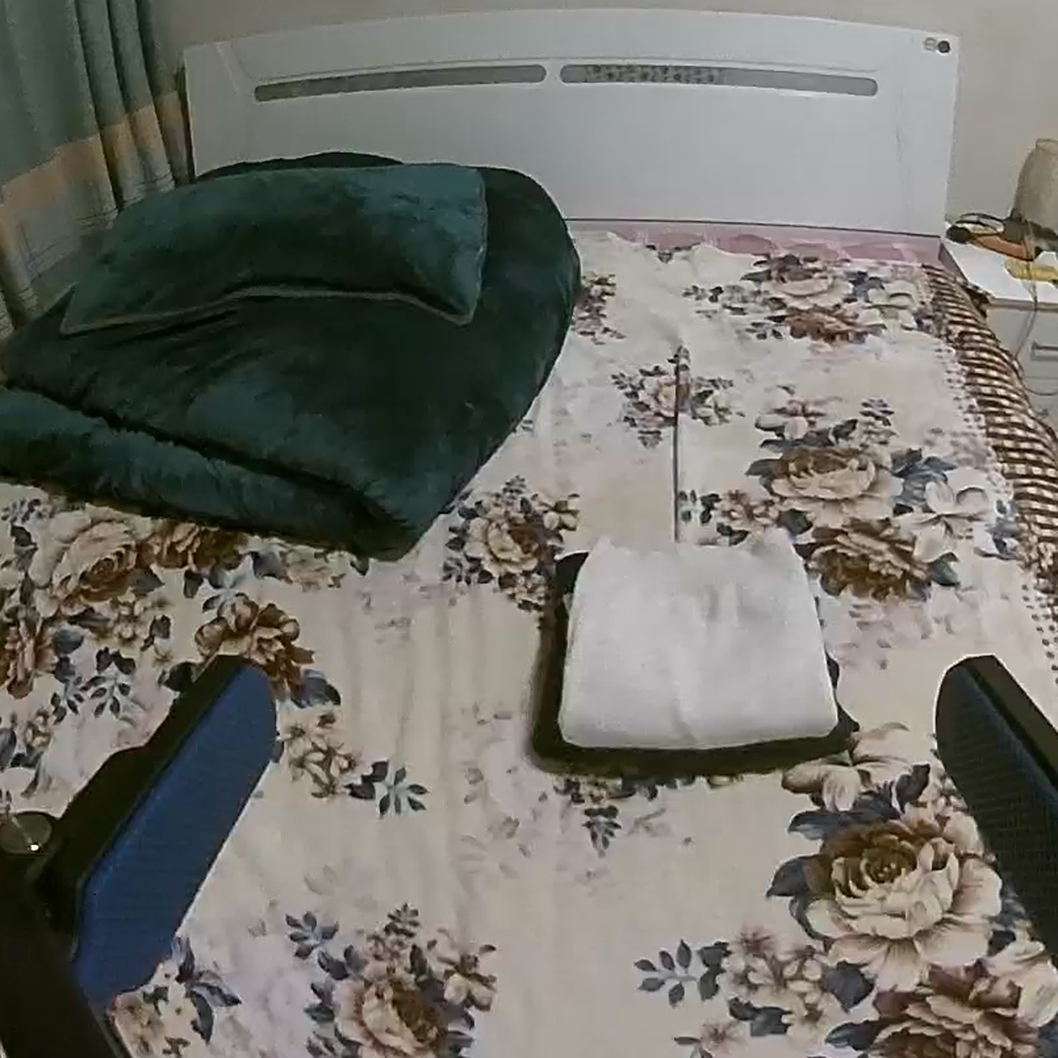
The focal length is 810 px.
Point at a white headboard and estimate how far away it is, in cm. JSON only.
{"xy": [571, 113], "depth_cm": 169.0}
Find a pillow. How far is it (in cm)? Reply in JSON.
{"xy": [300, 242], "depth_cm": 111.1}
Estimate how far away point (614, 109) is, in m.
1.678
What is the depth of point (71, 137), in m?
1.386
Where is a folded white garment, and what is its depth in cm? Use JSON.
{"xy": [695, 645], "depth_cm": 72.9}
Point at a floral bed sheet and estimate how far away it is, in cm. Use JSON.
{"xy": [465, 849], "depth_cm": 64.3}
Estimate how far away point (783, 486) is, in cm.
103.3
